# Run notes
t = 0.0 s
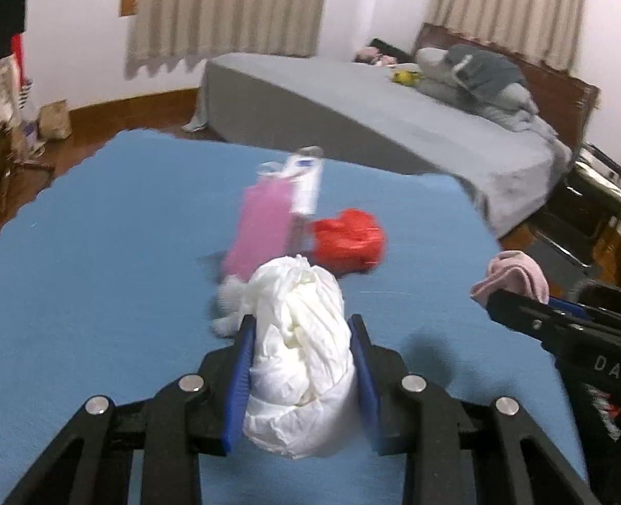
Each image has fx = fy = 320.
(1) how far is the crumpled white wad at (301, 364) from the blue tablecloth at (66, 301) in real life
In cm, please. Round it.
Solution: 22 cm
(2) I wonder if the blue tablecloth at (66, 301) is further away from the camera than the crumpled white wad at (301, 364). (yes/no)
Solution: Yes
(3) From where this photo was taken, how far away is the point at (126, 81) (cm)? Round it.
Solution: 172 cm
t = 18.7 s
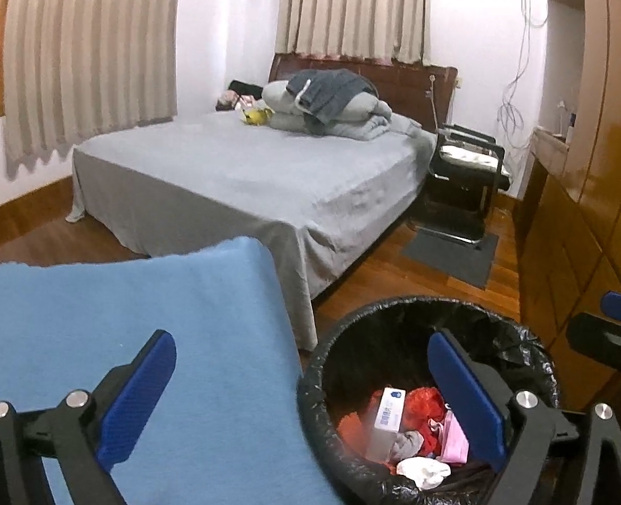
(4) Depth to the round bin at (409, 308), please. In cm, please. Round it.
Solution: 45 cm
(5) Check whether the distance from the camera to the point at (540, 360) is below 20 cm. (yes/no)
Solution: No
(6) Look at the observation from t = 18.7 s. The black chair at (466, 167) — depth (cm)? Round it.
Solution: 153 cm
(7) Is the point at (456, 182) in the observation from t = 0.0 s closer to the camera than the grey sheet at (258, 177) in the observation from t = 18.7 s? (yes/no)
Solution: Yes
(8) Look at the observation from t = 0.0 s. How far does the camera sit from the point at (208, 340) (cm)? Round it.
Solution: 21 cm
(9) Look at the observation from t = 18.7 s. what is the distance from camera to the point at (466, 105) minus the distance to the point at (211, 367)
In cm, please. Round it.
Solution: 175 cm
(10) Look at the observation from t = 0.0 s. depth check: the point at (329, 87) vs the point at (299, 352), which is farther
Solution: The point at (329, 87)
